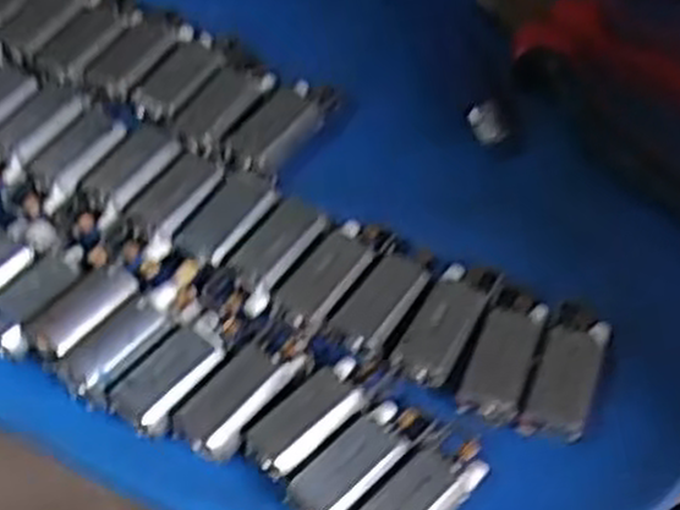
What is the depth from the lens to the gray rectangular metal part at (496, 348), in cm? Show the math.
Edge pixels: (528, 295), (481, 417)
Real size across the line of sight: about 4.1 cm
Size in pixels = sqrt((528 - 481)^2 + (417 - 295)^2) = 131 px
Focal length: about 930 px
Distance from the camera = focal length * real size / size in pixels = 930 * 4.1 / 131 = 29.1 cm
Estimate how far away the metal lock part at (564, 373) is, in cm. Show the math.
Edge pixels: (589, 312), (549, 435)
Real size across the line of sight: about 4.1 cm
Size in pixels = sqrt((589 - 549)^2 + (435 - 312)^2) = 129 px
Distance from the camera = focal length * real size / size in pixels = 930 * 4.1 / 129 = 29.6 cm
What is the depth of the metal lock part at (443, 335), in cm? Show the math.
Edge pixels: (481, 268), (413, 380)
Real size across the line of sight: about 4.2 cm
Size in pixels = sqrt((481 - 413)^2 + (380 - 268)^2) = 131 px
Distance from the camera = focal length * real size / size in pixels = 930 * 4.2 / 131 = 29.8 cm
